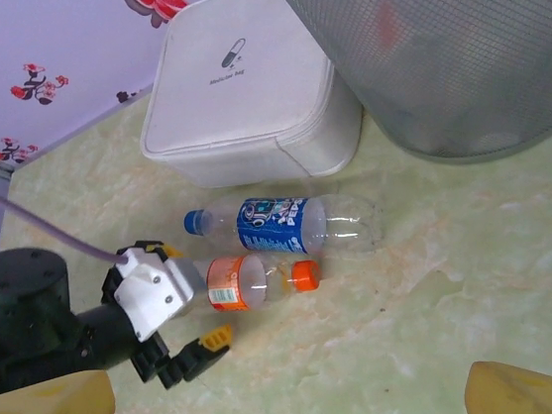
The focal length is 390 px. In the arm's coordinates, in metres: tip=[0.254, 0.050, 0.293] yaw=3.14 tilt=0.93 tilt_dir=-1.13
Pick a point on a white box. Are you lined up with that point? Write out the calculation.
White box: at (240, 95)
Going straight down, the gripper lands at: (459, 381)
Error right in the picture ≈ -0.151 m
Error up in the picture ≈ 0.289 m
Picture right, in the arm's axes = (cos(yaw), sin(yaw)) = (cos(3.14), sin(3.14)) = (-1.000, 0.002)
Picture up, in the arm's axes = (-sin(yaw), cos(yaw)) = (-0.002, -1.000)
Move = error right × picture right + error up × picture up = -0.151 × (-1.000, 0.002) + 0.289 × (-0.002, -1.000) = (0.150, -0.289) m
New position = tip + move = (0.254, 0.050) + (0.150, -0.289) = (0.404, -0.239) m
Length of the move = √(0.150² + (-0.289)²) = 0.326 m
Lined up (within 0.02 m)? 0.326 ≥ 0.02, so no
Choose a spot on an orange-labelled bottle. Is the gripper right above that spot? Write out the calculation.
Orange-labelled bottle: at (257, 283)
Going straight down, the gripper lands at: (459, 381)
Error right in the picture ≈ -0.166 m
Error up in the picture ≈ 0.098 m
Picture right, in the arm's axes = (cos(yaw), sin(yaw)) = (cos(3.14), sin(3.14)) = (-1.000, 0.002)
Picture up, in the arm's axes = (-sin(yaw), cos(yaw)) = (-0.002, -1.000)
Move = error right × picture right + error up × picture up = -0.166 × (-1.000, 0.002) + 0.098 × (-0.002, -1.000) = (0.166, -0.098) m
New position = tip + move = (0.254, 0.050) + (0.166, -0.098) = (0.420, -0.048) m
Length of the move = √(0.166² + (-0.098)²) = 0.193 m
Lined up (within 0.02 m)? 0.193 ≥ 0.02, so no
